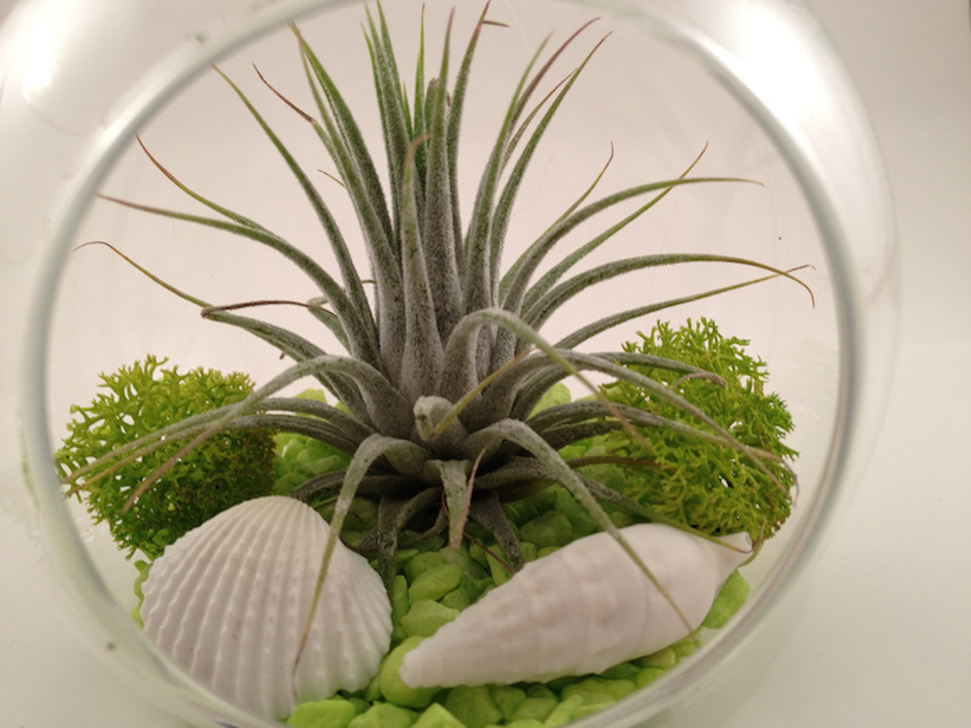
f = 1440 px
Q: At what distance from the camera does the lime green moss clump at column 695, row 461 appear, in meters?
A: 0.177
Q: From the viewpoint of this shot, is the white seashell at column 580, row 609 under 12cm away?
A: no
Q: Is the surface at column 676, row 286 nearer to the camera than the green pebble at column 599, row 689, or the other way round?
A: green pebble at column 599, row 689
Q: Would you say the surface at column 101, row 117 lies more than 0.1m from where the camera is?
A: yes
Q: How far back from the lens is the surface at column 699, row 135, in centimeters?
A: 21.6
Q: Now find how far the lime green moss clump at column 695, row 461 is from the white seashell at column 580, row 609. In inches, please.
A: 1.0
